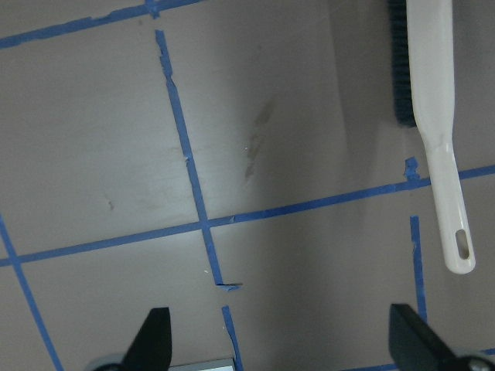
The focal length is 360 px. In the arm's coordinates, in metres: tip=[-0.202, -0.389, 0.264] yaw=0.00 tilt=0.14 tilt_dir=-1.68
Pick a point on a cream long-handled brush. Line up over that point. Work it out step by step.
Cream long-handled brush: pixel (421, 35)
Spot straight below the gripper: (265, 182)
Error right in the image ≈ 0.135 m
Error up in the image ≈ 0.144 m
Image right, in the arm's axes = (cos(yaw), sin(yaw)) = (cos(0.00), sin(0.00)) = (1.000, 0.000)
Image up, in the arm's axes = (-sin(yaw), cos(yaw)) = (0.000, 1.000)
Move = error right * image right + error up * image up = 0.135 * (1.000, 0.000) + 0.144 * (0.000, 1.000) = (0.135, 0.144) m
Target = tip + move = (-0.202, -0.389) + (0.135, 0.144) = (-0.067, -0.245) m
Distance to move = sqrt(0.135^2 + 0.144^2) = 0.197 m
Lined up already (within 0.02 m)? 0.197 >= 0.02, so no
